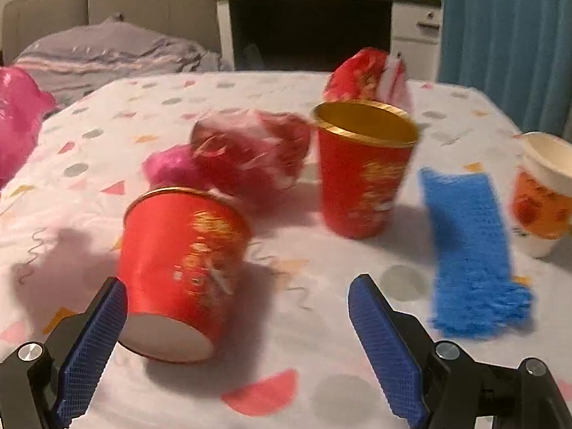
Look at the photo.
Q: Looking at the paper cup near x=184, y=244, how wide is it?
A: ~6.1 cm
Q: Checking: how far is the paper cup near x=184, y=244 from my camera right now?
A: ~17.0 cm
